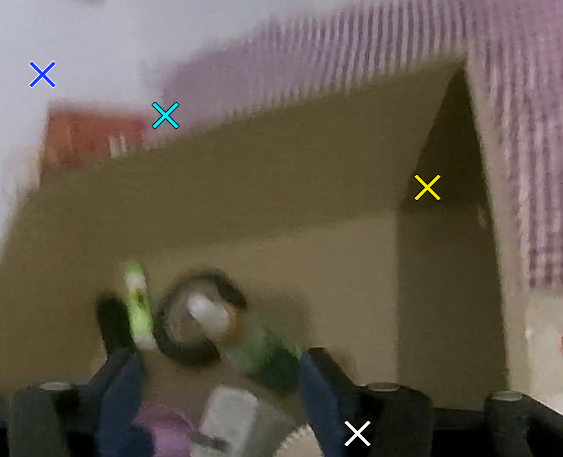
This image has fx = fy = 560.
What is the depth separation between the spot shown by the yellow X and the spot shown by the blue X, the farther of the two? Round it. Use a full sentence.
The front-to-back separation from the spot shown by the yellow X back to the spot shown by the blue X is 25 inches.
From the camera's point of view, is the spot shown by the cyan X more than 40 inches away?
no
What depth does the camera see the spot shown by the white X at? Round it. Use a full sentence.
The z-distance from the camera to the spot shown by the white X is 4 inches.
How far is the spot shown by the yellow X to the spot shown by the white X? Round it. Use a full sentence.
The distance from the spot shown by the yellow X to the spot shown by the white X is 9 inches.
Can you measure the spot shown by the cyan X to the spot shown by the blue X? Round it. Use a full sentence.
The straight-line distance between the spot shown by the cyan X and the spot shown by the blue X is 22 inches.
